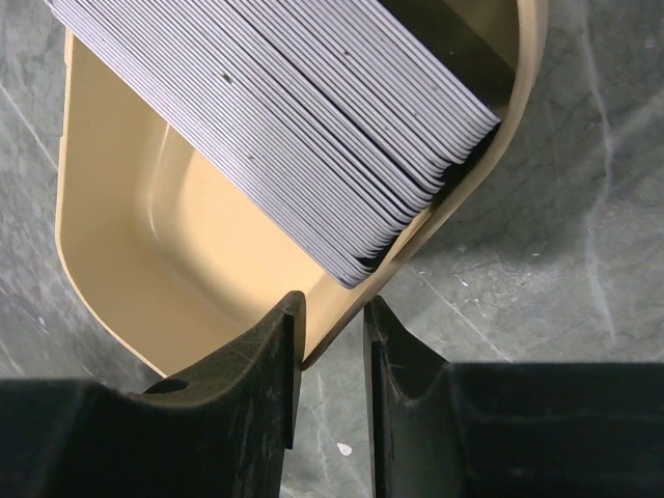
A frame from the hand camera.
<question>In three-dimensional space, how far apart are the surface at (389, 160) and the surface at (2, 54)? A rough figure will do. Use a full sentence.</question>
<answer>A straight line from the surface at (389, 160) to the surface at (2, 54) would be 21 cm long.</answer>
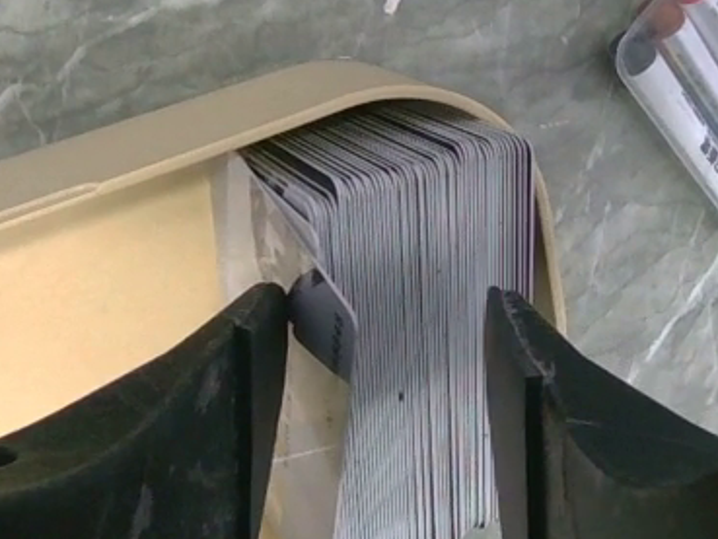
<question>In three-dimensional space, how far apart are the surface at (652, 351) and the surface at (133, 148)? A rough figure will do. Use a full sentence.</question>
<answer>A straight line from the surface at (652, 351) to the surface at (133, 148) would be 18 cm long.</answer>
